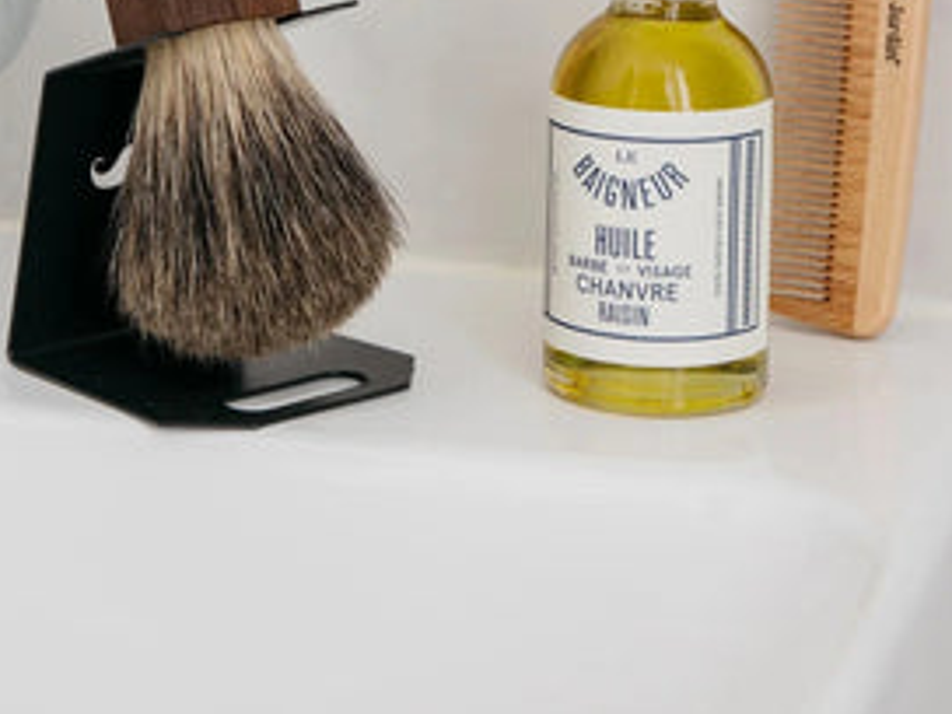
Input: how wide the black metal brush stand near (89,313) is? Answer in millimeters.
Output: It's about 59 mm across.
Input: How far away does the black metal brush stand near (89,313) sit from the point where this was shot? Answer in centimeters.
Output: Depth: 73.4 cm.
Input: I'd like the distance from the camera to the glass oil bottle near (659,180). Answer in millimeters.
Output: It's about 692 mm away.
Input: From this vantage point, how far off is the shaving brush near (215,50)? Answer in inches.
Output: It's roughly 27.3 in from the lens.
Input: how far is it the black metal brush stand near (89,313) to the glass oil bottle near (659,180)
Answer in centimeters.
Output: Looks like 11.6 cm.
